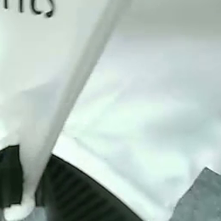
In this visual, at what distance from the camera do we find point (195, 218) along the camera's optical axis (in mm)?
236

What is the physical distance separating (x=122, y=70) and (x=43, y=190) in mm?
102

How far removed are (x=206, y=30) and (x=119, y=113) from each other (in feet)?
0.198

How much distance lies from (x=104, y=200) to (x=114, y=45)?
0.368 ft

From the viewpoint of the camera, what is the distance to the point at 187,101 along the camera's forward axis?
0.208 metres

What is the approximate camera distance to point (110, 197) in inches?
4.14

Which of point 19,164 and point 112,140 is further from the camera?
point 112,140

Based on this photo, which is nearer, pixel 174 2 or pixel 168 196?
pixel 174 2

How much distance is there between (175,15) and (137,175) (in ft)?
0.291

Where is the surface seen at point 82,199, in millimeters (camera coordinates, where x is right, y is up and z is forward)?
(-8, -24, 106)

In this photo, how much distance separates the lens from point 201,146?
0.217 meters

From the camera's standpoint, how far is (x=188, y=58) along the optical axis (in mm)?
203

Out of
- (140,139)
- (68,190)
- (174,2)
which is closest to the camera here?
(68,190)

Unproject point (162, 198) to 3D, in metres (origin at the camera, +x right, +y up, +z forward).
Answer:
(0.028, -0.049, 0.225)

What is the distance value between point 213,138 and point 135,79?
5.2 cm

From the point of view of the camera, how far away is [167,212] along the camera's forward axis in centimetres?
22.9

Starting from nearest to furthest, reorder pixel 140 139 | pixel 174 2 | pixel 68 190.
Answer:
1. pixel 68 190
2. pixel 174 2
3. pixel 140 139

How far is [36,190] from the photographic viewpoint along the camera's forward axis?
0.123 m

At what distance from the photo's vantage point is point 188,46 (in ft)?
0.659

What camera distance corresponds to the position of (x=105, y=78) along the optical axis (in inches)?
8.13

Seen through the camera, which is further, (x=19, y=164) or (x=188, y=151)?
(x=188, y=151)

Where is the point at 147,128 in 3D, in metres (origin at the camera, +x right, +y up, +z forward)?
(0.020, -0.010, 0.215)

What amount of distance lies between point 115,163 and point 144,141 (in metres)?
0.021
